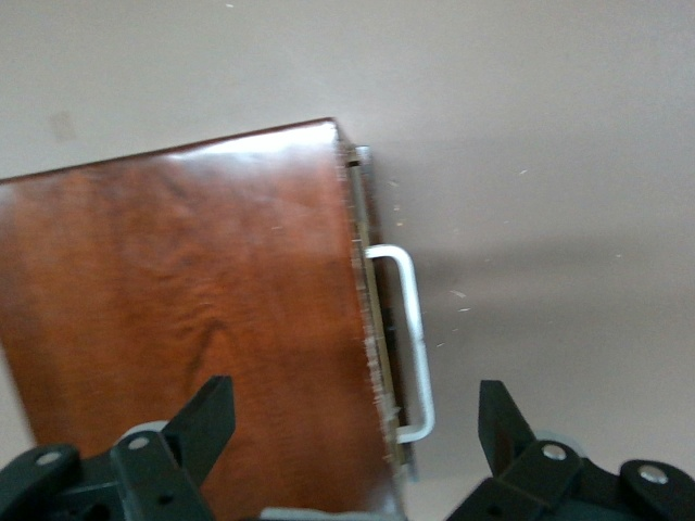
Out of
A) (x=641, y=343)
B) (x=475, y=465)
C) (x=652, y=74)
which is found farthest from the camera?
(x=475, y=465)

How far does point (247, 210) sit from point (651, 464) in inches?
9.14

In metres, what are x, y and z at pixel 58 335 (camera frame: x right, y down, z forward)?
(-0.203, 0.049, 0.290)

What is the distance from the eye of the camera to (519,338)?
489 millimetres

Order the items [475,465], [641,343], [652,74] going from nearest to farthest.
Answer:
[652,74] < [641,343] < [475,465]

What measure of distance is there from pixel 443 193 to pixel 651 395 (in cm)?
34.6

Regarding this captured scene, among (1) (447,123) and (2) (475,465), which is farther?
(2) (475,465)

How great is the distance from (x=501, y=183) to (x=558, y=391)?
0.258 meters

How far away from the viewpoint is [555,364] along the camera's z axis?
493 mm

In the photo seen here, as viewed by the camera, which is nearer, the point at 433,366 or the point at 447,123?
the point at 447,123

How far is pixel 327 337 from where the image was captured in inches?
11.04

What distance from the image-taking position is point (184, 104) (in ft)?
1.497

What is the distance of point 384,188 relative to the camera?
0.461 m

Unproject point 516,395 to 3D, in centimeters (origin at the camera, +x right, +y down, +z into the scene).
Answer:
(19.9, 15.7, 50.4)

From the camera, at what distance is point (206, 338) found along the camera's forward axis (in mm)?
285

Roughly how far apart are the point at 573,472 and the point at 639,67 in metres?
0.480

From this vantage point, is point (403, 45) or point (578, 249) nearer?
point (403, 45)

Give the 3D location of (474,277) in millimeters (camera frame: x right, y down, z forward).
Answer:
(140, 14, 477)

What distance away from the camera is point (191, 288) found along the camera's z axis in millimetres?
278

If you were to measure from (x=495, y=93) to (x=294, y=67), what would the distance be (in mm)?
212

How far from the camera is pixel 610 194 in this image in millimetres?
449

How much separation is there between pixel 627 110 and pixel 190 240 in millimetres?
445

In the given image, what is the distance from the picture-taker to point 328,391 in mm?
289
